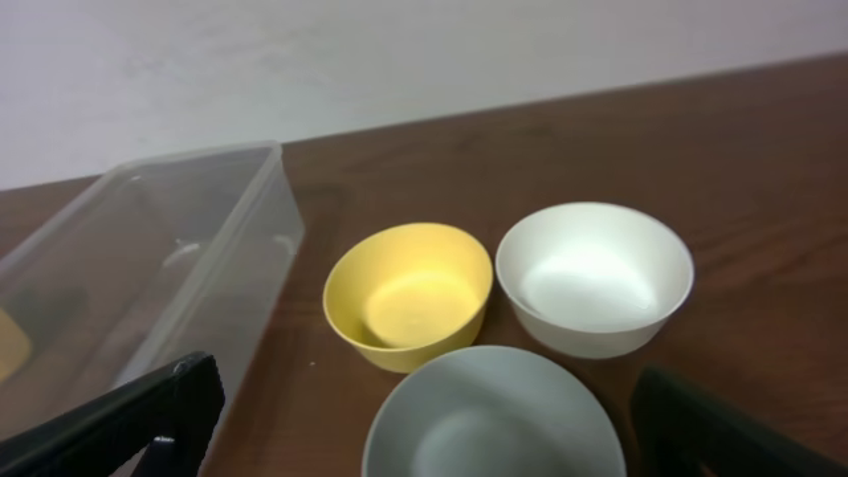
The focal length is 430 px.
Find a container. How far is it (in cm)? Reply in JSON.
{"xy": [142, 280], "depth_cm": 41.0}
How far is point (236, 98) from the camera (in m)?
0.584
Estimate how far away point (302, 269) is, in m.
0.403
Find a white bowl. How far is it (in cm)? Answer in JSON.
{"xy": [592, 264], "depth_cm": 32.7}
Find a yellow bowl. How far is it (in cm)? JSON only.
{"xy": [407, 286], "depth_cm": 35.3}
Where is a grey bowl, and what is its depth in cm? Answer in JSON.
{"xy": [490, 415], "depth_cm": 25.8}
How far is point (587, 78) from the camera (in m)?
0.541
